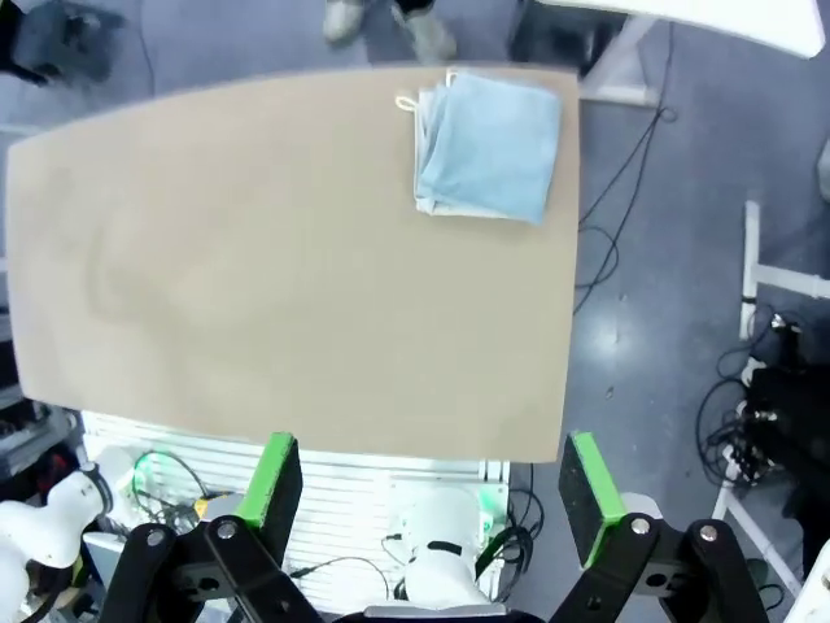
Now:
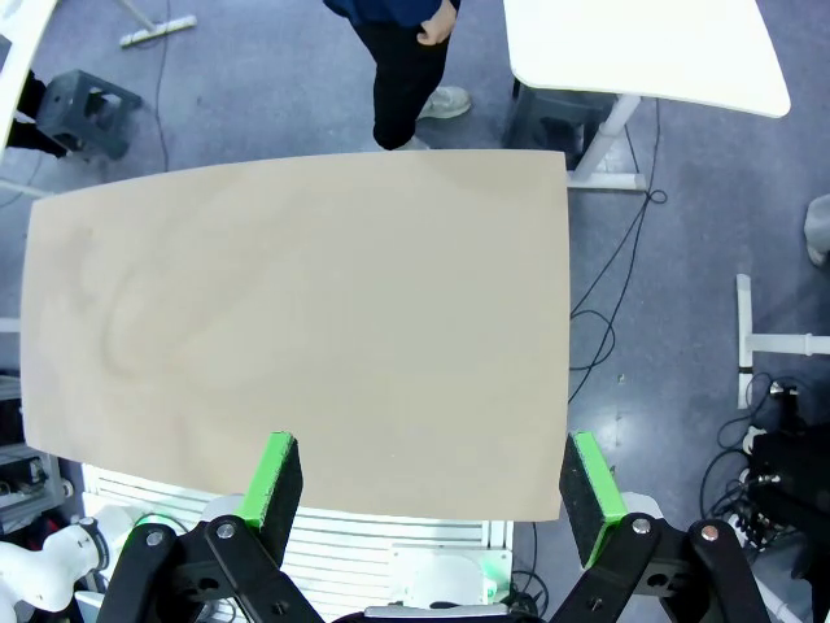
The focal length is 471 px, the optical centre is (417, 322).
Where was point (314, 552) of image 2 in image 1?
[312, 484]
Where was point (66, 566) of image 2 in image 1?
[71, 519]
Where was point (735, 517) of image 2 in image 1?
[730, 448]
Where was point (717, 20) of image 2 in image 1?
out of view
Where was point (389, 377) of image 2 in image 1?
[385, 314]
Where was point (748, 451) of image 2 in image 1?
[747, 383]
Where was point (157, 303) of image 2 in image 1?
[141, 242]
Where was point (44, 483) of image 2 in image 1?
[47, 419]
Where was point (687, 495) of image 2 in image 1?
[684, 421]
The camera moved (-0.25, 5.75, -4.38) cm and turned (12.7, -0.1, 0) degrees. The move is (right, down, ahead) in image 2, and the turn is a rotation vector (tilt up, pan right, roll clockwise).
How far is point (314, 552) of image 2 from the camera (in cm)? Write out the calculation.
Same point in image 1: (312, 484)
Lens distortion: too large to triangulate
Depth by eye ≈ 88.1 cm
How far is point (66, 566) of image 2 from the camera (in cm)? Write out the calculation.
Same point in image 1: (71, 519)
Lens distortion: too large to triangulate
Depth by eye ≈ 68.1 cm
